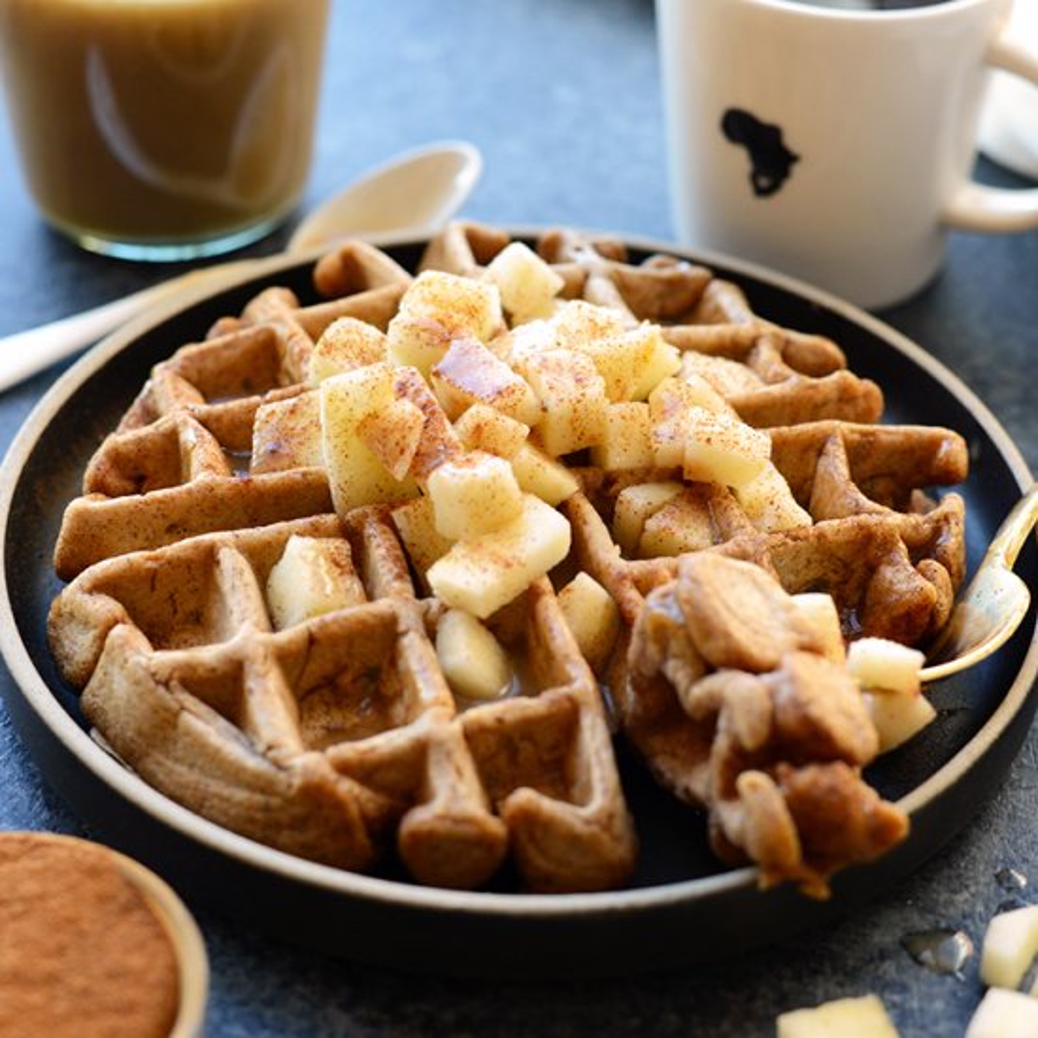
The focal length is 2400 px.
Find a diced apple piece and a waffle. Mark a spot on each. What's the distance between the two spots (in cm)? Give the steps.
Diced apple piece: at (348, 442), depth ≈ 47.1 cm
Waffle: at (374, 646), depth ≈ 45.7 cm
Difference across the image ≈ 4.0 cm
Depth difference = 47.1 − 45.7 = 1.4 cm
Total distance = √(difference across the image² + depth difference²) = √(4.0² + 1.4²) = 4.2 cm
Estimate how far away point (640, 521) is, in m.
0.485
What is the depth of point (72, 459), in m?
0.530
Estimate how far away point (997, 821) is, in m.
0.474
